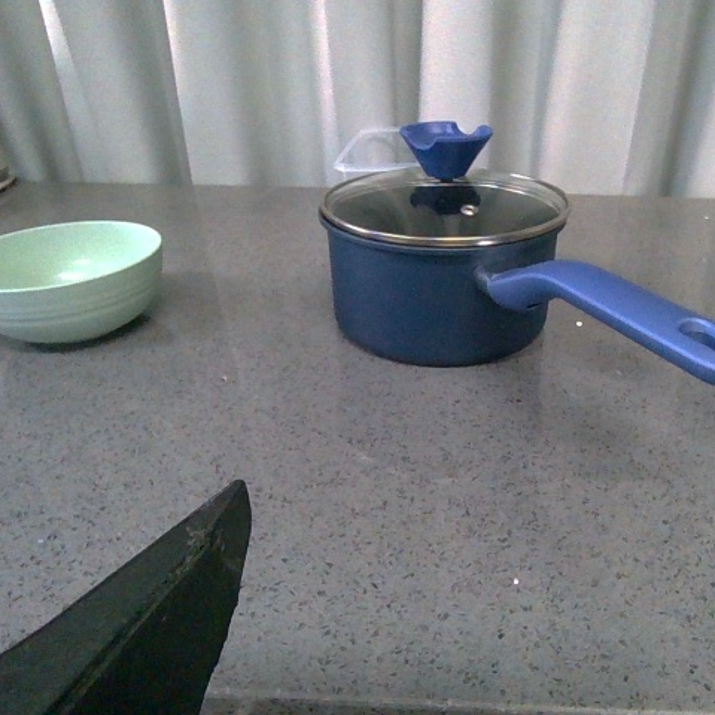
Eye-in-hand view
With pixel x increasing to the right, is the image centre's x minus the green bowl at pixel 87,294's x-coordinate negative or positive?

positive

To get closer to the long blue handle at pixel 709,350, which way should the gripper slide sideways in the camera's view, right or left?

right

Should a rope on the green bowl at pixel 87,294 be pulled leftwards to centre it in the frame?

no

